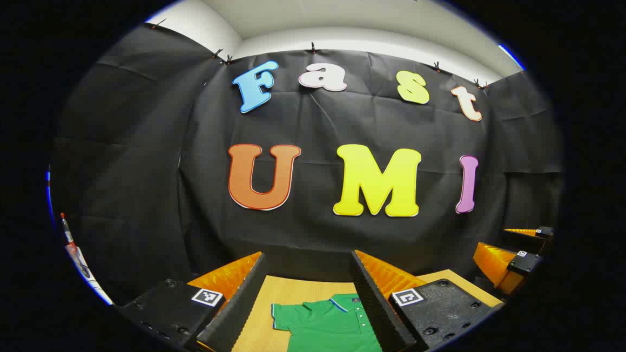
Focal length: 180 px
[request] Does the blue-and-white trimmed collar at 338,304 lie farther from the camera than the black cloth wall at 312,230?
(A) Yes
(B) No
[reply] (B)
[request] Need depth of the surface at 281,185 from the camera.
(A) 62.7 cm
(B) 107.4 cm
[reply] (A)
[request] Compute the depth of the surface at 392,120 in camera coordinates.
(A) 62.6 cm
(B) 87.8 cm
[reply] (A)
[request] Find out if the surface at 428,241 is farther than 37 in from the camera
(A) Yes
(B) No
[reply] (B)
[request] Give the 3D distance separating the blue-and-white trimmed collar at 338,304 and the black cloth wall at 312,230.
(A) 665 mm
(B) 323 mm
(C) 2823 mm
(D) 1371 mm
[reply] (B)
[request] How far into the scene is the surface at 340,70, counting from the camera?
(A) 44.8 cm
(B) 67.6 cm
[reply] (B)
